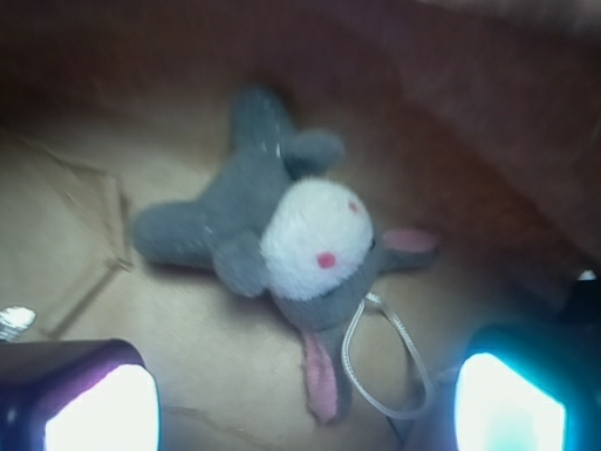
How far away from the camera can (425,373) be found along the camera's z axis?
118mm

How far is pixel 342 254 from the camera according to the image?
94 millimetres

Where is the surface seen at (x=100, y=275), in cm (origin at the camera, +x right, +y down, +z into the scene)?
(-5.9, 1.5, 11.0)

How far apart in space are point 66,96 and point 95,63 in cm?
1.7

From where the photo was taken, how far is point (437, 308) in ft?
0.40

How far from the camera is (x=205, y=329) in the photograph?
0.366 ft

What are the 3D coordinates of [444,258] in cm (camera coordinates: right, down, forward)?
(4.6, 1.0, 12.4)

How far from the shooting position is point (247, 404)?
107 mm

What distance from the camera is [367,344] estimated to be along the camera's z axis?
11.8 centimetres

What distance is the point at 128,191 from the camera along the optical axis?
117mm

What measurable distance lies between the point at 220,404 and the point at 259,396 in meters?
0.01

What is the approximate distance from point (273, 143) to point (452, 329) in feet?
0.26

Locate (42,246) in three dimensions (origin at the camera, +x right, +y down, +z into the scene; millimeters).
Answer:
(-76, 6, 109)

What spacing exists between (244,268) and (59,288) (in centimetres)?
5.8

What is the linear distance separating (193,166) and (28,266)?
5.6 centimetres

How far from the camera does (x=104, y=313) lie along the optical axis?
0.354ft

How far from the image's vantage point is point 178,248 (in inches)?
3.90
